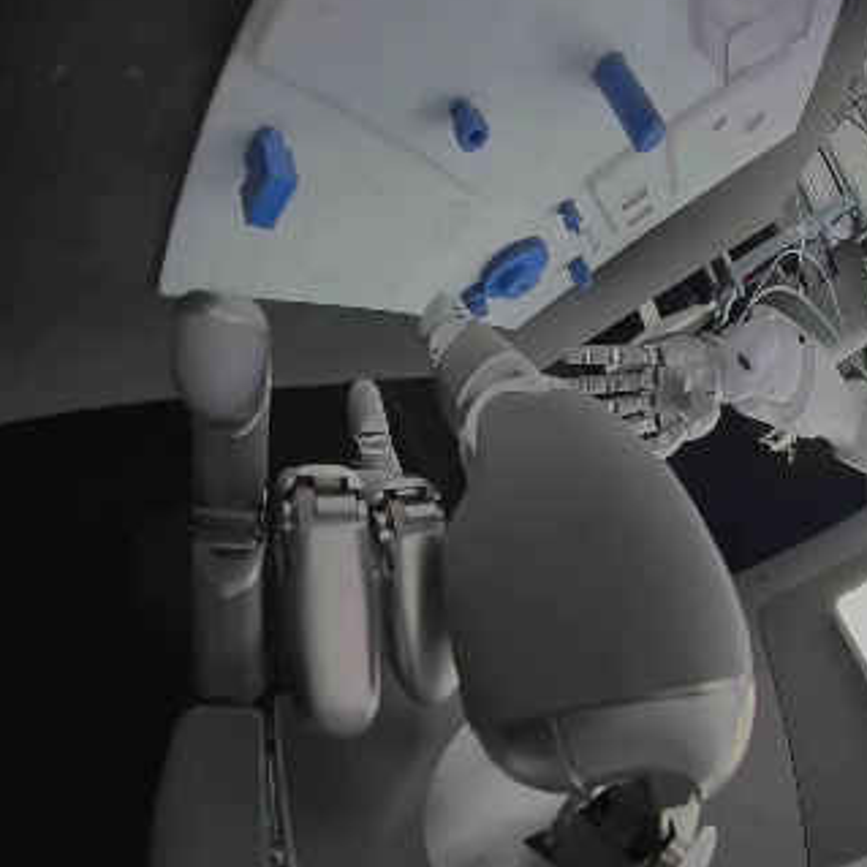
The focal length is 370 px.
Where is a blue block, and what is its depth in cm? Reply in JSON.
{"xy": [267, 164], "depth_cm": 9.8}
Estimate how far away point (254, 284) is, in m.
0.172
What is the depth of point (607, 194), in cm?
23.7
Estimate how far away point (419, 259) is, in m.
0.232
